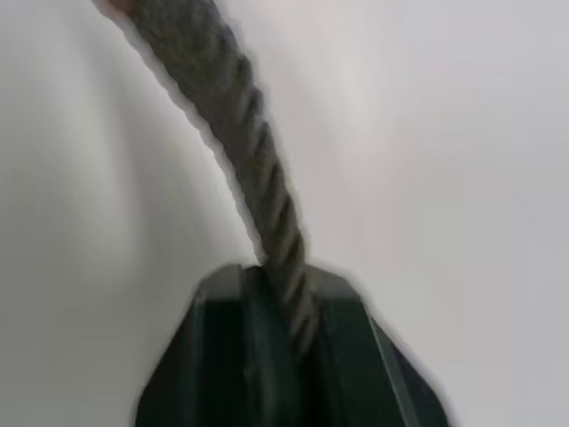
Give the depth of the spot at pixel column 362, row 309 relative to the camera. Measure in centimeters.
6.9

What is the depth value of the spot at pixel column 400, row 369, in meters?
0.064

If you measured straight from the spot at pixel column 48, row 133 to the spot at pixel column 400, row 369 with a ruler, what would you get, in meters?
0.077

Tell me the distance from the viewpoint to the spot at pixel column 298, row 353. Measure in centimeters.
6.6

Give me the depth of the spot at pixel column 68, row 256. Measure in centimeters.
10.0

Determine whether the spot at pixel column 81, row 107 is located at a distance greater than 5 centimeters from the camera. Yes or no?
yes

